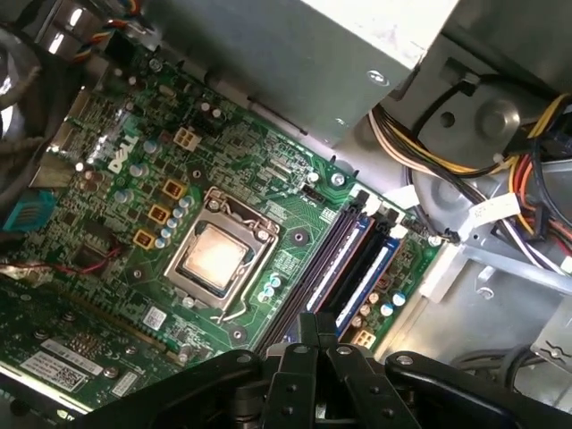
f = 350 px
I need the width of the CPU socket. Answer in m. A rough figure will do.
0.05 meters.
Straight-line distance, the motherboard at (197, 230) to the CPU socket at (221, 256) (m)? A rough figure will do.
0.02 meters.
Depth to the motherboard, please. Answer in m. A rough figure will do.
0.22 meters.
